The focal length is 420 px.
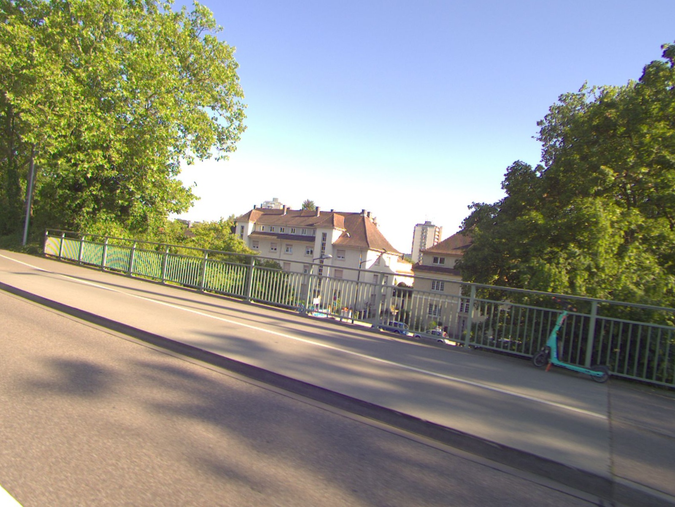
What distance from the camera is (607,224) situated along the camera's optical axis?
8.58m

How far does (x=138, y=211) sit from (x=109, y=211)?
4.36 feet

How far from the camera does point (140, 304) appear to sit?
939 centimetres

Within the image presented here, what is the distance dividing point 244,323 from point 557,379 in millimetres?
5817

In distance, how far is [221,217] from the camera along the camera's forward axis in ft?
72.5

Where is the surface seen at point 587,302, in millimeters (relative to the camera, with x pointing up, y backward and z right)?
(-839, -7471, 4453)

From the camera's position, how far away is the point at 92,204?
19.4 meters

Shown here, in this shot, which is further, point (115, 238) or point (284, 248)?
point (284, 248)

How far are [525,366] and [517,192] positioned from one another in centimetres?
1125

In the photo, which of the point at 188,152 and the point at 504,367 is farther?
the point at 188,152

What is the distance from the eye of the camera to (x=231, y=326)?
8.02 meters

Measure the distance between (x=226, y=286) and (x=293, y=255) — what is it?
5049cm

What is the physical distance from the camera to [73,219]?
20.2 m

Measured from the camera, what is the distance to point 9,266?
47.6 feet

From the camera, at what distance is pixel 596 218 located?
10.3m

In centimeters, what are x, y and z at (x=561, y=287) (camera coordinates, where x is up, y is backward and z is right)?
(-65, -830, 443)

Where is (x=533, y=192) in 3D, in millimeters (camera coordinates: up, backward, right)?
(2386, -17184, 7988)

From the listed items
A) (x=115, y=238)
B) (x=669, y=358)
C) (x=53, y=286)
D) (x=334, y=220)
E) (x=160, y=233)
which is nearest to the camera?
(x=669, y=358)

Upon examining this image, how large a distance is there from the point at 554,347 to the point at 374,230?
5989 centimetres

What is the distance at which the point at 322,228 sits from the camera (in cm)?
6396

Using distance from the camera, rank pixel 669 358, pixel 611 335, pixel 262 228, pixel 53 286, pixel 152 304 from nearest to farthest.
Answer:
pixel 669 358
pixel 611 335
pixel 152 304
pixel 53 286
pixel 262 228

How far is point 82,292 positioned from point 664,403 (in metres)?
11.9
